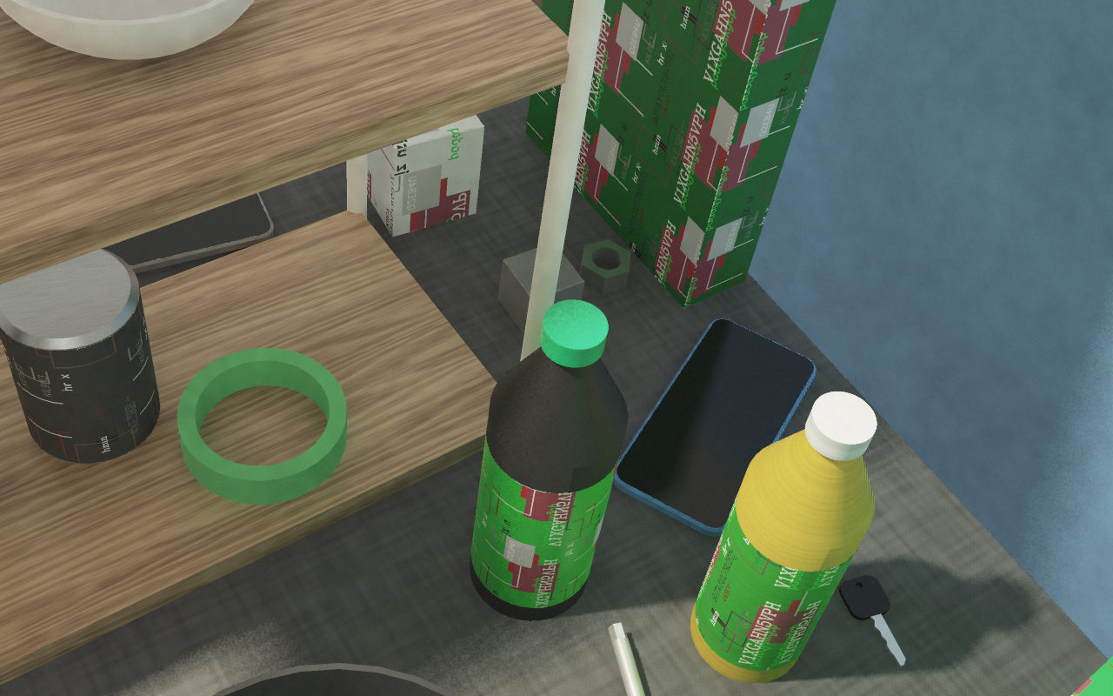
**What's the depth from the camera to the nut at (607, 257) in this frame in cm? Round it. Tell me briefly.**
94 cm, roughly.

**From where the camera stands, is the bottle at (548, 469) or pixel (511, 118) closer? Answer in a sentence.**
The closer one is the bottle at (548, 469).

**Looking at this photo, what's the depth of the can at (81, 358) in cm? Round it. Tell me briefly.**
Maybe 70 cm.

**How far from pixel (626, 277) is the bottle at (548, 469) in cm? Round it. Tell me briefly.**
About 30 cm, straight-line.

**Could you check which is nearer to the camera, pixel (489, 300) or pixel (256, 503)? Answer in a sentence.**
Pixel (256, 503) is nearer.

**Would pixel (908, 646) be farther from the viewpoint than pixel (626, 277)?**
No

